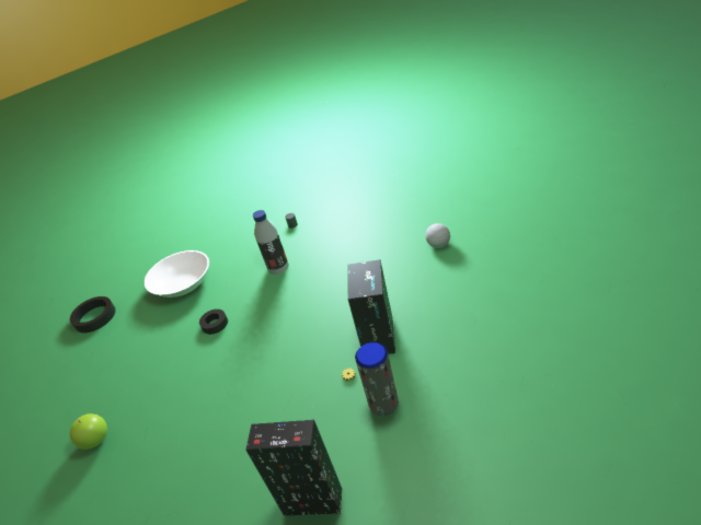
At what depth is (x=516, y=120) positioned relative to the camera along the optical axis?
1.629 metres

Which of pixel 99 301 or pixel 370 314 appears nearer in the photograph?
pixel 370 314

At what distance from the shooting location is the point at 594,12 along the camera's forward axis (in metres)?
2.208

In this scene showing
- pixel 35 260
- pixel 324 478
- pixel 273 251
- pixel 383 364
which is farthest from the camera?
pixel 35 260

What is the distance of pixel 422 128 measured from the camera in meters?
1.711

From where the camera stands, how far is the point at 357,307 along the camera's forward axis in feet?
3.094

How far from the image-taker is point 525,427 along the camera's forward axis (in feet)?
2.796

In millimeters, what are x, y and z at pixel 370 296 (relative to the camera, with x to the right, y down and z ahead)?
(35, 60, 926)

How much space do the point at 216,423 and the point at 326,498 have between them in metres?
0.294

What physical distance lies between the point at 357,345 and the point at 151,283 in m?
0.562

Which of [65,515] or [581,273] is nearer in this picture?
[65,515]

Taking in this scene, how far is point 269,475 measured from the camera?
2.427 ft

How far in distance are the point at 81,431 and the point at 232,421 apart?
265 millimetres

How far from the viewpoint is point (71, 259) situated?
151.0cm

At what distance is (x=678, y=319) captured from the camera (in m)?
0.953

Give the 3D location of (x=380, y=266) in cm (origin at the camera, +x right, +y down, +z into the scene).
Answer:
(5.5, 0.7, 98.0)

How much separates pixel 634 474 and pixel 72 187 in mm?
1862
